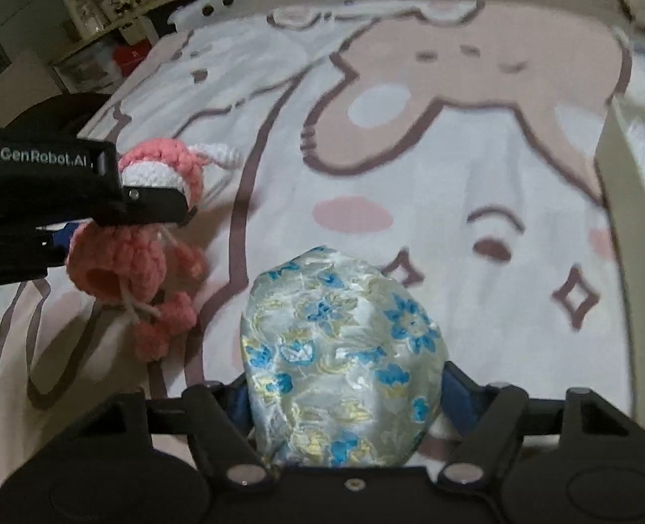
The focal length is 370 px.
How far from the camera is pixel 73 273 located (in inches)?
5.96

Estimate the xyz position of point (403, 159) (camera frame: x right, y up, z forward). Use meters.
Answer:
(0.053, 0.070, 0.239)

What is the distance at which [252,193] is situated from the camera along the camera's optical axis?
252 mm

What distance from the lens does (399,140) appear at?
0.250 meters

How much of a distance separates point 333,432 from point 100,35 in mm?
1673

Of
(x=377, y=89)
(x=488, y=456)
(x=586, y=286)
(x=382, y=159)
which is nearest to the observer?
(x=488, y=456)

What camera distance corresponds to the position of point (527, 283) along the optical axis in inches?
6.76

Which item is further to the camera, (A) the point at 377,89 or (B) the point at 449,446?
(A) the point at 377,89

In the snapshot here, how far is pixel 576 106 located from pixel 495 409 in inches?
11.18

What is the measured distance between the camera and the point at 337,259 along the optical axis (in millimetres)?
135

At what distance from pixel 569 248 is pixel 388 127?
0.509 ft

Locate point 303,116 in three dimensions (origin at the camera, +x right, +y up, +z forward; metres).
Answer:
(-0.018, 0.121, 0.291)

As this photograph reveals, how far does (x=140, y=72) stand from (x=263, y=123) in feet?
1.123

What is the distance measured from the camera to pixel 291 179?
0.823 feet

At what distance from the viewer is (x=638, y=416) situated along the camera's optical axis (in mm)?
110

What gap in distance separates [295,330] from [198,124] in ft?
0.940

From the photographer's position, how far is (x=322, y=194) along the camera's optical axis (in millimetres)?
237

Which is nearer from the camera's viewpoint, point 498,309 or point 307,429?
point 307,429

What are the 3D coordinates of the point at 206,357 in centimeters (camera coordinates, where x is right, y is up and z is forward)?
(-6.3, -5.0, 18.9)

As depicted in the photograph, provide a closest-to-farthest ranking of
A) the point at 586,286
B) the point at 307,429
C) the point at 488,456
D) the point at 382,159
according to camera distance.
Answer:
the point at 488,456 < the point at 307,429 < the point at 586,286 < the point at 382,159

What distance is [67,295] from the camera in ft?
0.789

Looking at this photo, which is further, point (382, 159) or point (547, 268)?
point (382, 159)

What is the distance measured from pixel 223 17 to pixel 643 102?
2.241ft
